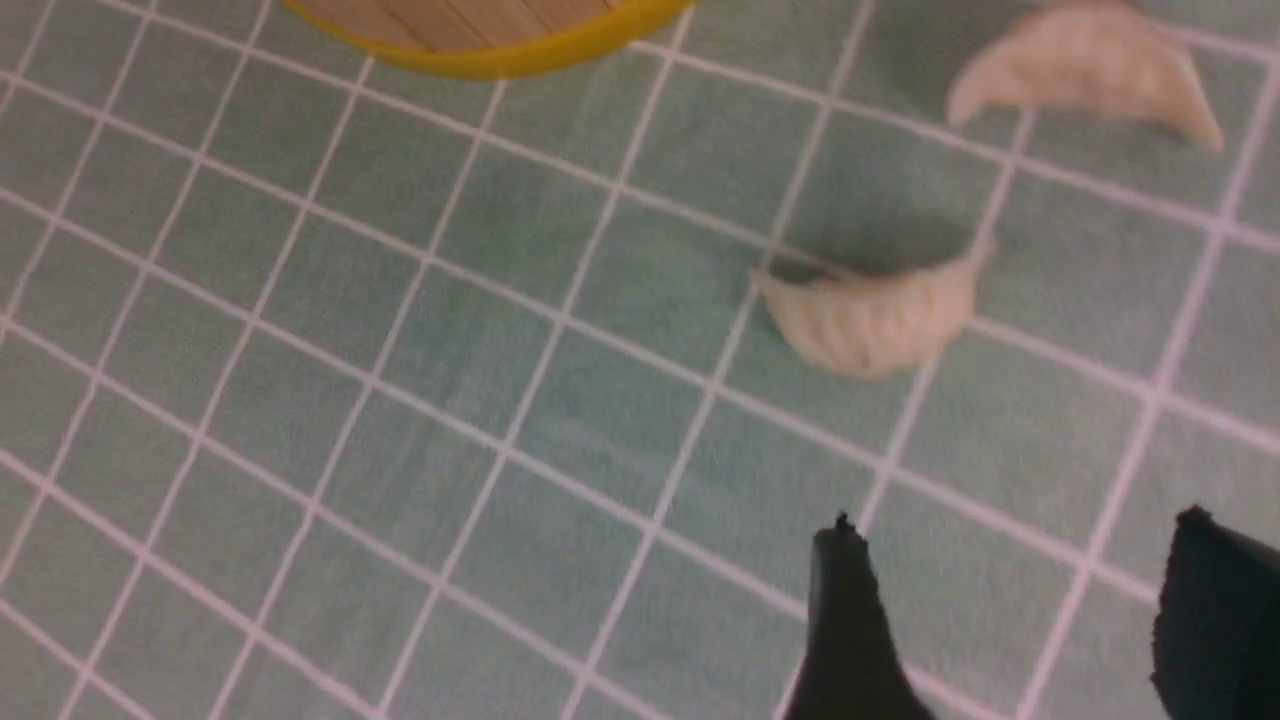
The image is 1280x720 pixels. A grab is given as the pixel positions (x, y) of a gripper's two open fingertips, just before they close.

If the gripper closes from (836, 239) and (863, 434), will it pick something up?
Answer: Yes

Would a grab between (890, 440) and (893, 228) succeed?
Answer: Yes

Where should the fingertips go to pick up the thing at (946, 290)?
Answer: [[862, 250], [872, 420]]

